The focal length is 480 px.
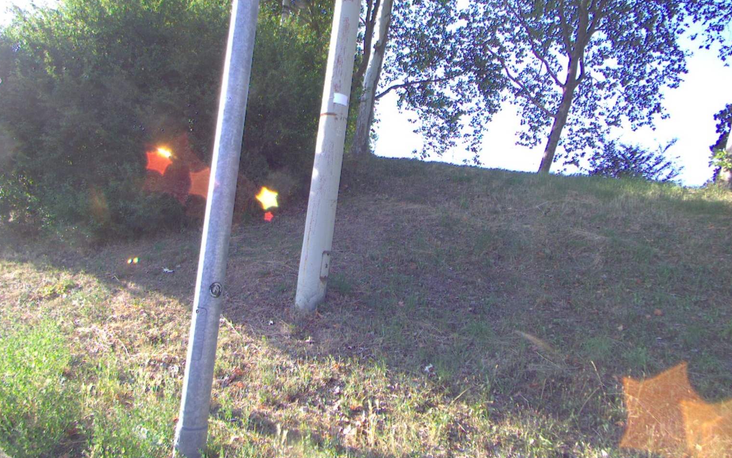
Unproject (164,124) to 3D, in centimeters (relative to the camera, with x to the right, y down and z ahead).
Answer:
(-382, -190, 891)

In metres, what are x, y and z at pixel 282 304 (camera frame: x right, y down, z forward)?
(-1.02, 0.89, 5.74)

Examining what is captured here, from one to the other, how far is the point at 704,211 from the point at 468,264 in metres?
5.03

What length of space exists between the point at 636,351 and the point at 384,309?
258cm

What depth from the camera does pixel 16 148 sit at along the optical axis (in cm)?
853

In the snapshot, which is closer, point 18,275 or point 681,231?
point 18,275

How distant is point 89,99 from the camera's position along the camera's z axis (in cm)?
867

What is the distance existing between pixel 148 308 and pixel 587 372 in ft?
16.3

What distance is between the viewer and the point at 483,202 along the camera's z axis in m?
10.2

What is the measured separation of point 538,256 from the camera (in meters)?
7.50

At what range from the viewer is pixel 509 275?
6873mm

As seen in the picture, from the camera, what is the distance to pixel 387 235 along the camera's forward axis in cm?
831

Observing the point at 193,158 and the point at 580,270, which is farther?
the point at 193,158

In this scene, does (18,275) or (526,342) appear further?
(18,275)

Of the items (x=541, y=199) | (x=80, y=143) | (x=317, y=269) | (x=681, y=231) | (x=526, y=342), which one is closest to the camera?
(x=526, y=342)

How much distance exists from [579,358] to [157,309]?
4798 millimetres

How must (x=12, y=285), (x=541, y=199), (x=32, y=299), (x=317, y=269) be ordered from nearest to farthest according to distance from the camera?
(x=317, y=269) < (x=32, y=299) < (x=12, y=285) < (x=541, y=199)

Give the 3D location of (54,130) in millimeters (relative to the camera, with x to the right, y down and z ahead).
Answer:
(-5635, -1722, 8418)

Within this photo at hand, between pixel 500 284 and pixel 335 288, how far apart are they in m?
2.27

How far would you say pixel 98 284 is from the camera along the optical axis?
267 inches

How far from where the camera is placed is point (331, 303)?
5.70 meters

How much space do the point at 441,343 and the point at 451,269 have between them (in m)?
2.18

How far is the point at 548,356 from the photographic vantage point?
4.68 meters
